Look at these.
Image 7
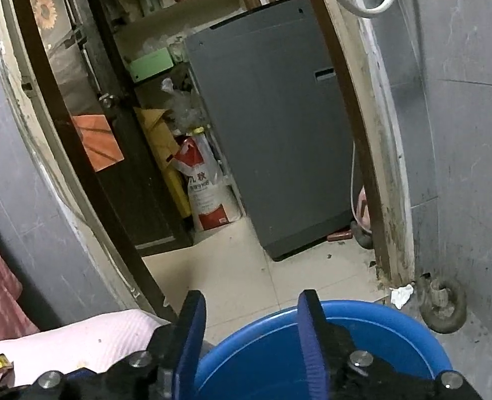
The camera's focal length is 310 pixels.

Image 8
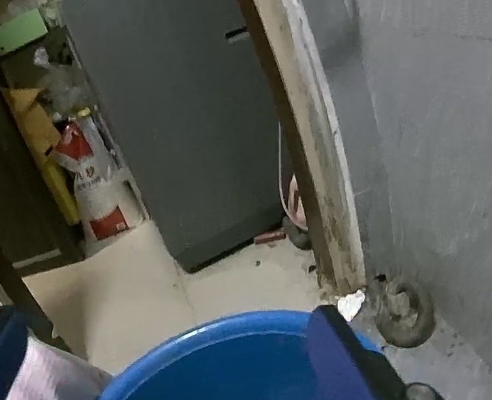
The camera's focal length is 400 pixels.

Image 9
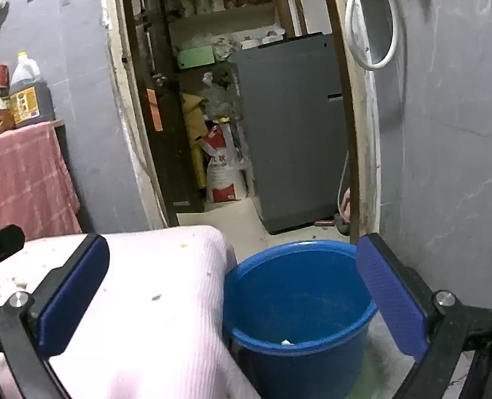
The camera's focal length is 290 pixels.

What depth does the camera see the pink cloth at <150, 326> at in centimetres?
Approximately 28.3 centimetres.
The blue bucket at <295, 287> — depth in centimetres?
Approximately 57.9 centimetres.
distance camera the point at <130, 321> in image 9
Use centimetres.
Approximately 29.0 centimetres.
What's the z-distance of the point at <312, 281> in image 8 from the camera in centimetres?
Approximately 102.2 centimetres.
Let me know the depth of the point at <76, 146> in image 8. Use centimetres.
Approximately 145.1 centimetres.
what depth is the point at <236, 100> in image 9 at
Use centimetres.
Approximately 131.9 centimetres.
